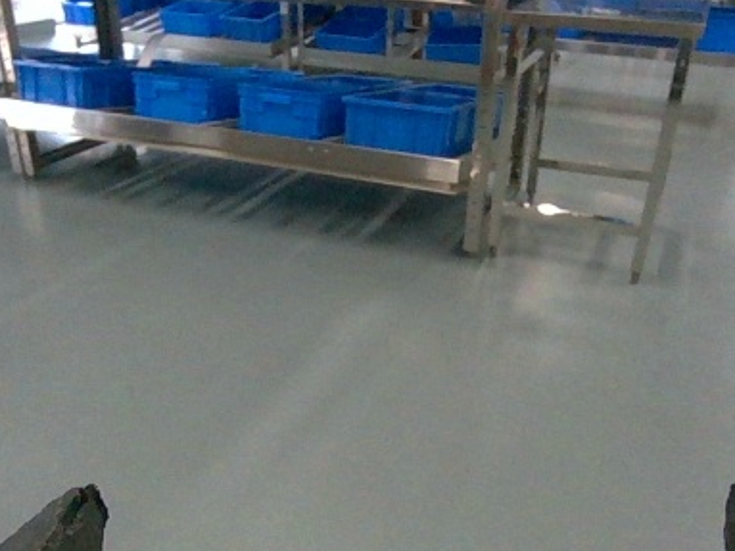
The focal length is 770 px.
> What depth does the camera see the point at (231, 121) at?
About 2.73m
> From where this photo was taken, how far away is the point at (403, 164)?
About 2.43m
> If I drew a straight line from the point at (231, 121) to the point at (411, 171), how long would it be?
About 0.71m
